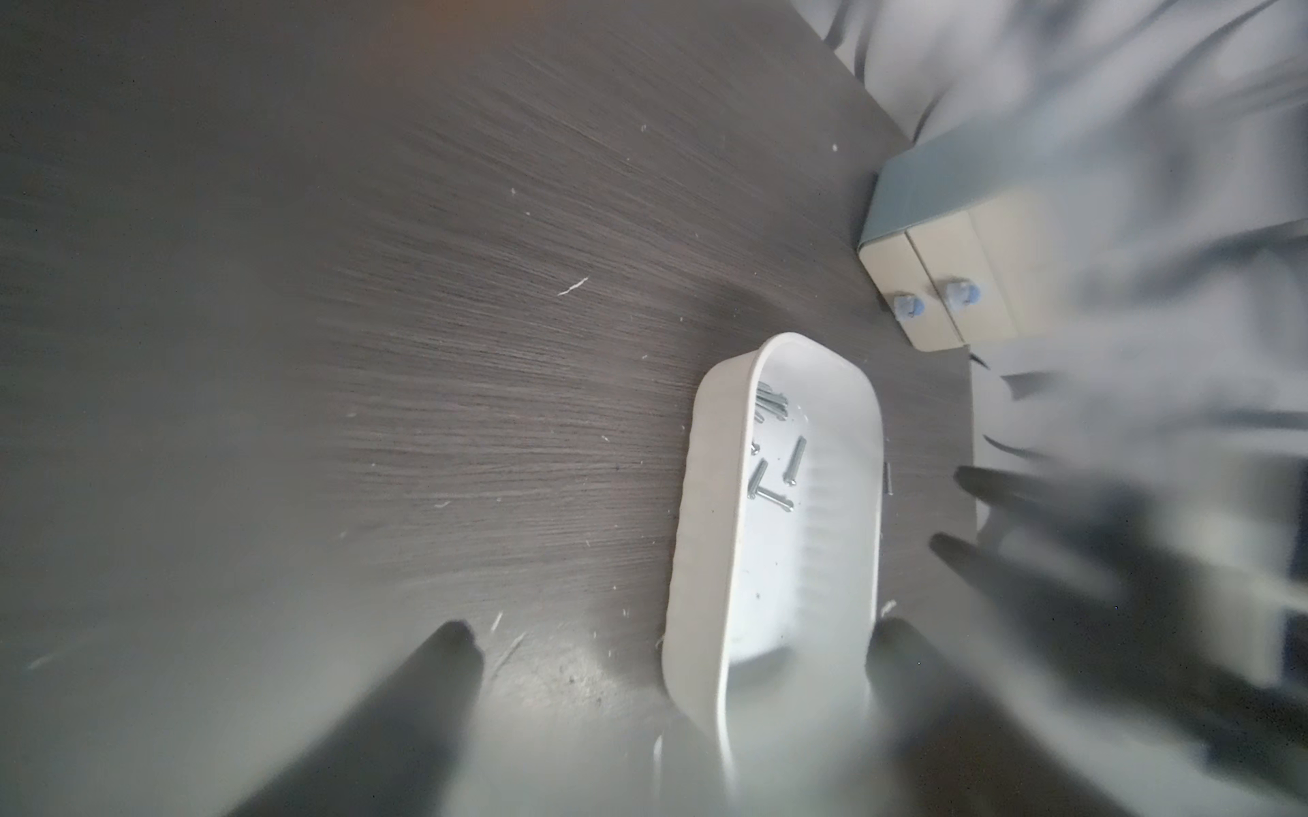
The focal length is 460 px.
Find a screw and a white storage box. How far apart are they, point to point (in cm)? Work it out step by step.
Screw: pixel (797, 455), depth ≈ 38.0 cm
White storage box: pixel (774, 574), depth ≈ 35.7 cm
Gap across the image ≈ 8.8 cm
Depth gap = 38.0 − 35.7 = 2.3 cm
Straight-line distance = √(gap across the image² + depth gap²) = √(8.8² + 2.3²) = 9.1 cm
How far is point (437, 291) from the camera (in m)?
0.220
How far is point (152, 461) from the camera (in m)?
0.158
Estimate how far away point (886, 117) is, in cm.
55.0
